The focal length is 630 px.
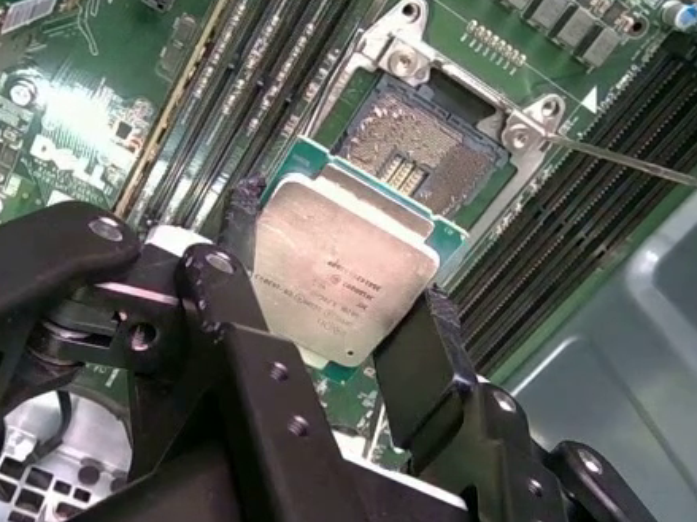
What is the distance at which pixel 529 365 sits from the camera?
260mm

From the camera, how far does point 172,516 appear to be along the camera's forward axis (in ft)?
0.213

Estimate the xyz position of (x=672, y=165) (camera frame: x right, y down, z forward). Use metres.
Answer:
(0.107, -0.031, 0.222)

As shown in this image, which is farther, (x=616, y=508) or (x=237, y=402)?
(x=616, y=508)

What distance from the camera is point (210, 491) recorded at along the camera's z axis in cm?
7.1

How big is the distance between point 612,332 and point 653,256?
3.2cm

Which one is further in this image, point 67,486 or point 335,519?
point 67,486

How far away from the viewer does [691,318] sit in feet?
0.700

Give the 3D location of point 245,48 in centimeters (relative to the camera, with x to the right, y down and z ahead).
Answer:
(-3.2, -6.5, 19.5)

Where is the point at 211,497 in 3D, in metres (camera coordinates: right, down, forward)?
(-0.016, 0.028, 0.070)

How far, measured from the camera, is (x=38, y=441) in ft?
0.917

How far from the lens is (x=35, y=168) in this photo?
20.9 centimetres

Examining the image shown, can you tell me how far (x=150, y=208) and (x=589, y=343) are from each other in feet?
0.549

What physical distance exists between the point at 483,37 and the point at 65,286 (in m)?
0.156

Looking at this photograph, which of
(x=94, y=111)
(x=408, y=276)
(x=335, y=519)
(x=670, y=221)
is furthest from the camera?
(x=670, y=221)

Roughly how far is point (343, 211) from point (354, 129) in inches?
2.85

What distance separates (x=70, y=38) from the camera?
191mm

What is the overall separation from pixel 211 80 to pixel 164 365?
117 millimetres

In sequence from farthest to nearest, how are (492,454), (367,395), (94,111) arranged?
1. (367,395)
2. (94,111)
3. (492,454)

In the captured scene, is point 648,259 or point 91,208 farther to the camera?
point 648,259

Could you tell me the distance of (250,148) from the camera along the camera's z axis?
0.210 metres

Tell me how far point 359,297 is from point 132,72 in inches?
4.26

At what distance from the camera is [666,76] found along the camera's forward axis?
210 mm
